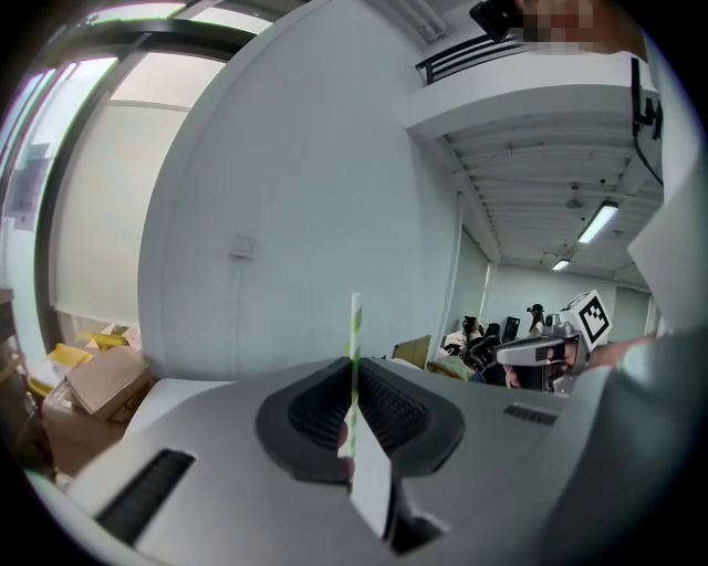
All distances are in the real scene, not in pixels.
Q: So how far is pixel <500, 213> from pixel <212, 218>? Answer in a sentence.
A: It comes to 3583 mm.
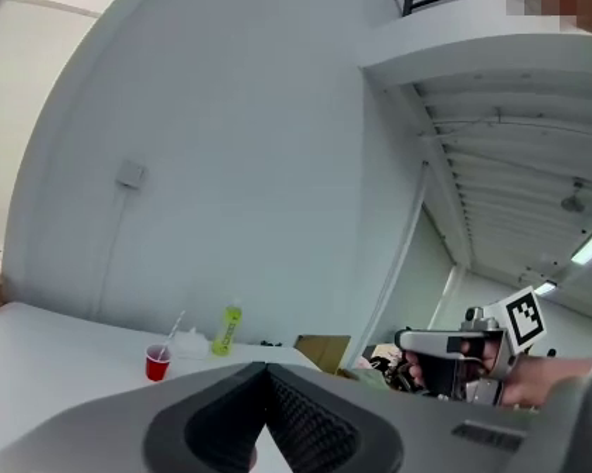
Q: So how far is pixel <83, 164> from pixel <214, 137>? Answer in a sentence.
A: It comes to 440 mm.
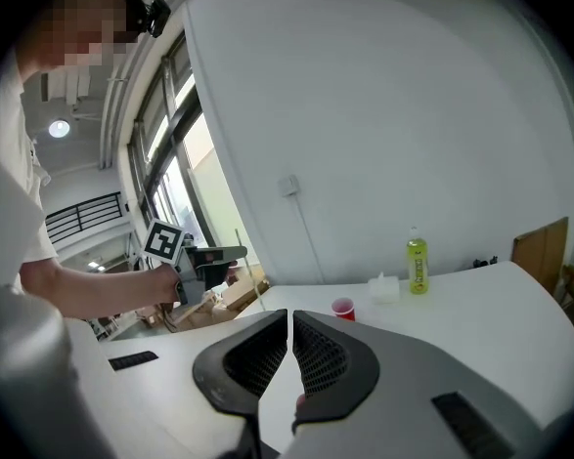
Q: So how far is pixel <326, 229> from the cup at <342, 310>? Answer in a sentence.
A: It comes to 366 mm.
